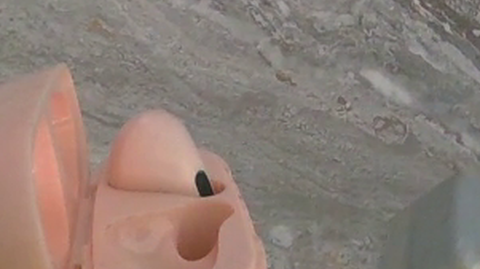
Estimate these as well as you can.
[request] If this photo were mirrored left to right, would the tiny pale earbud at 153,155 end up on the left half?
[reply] no
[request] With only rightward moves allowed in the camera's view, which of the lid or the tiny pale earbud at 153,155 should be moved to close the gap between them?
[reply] the lid
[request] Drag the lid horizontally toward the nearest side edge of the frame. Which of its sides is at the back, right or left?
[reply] right
